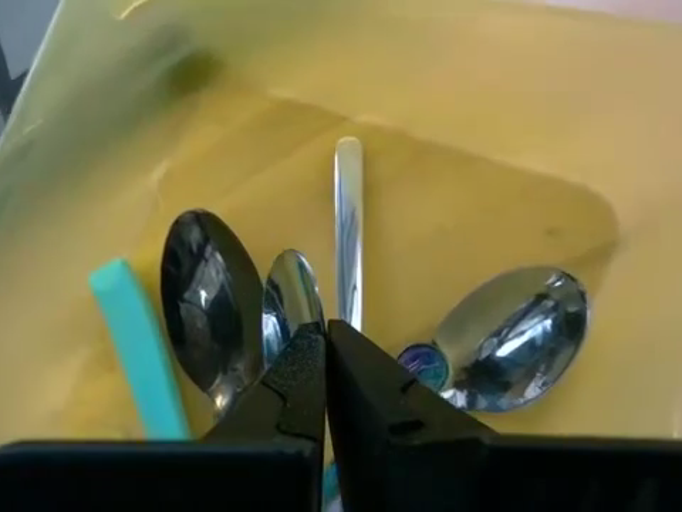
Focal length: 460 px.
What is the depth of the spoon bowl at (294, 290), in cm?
13.5
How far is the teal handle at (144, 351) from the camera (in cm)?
17.2
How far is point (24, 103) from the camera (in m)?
0.14
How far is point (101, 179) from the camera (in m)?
0.18
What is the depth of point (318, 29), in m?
0.18
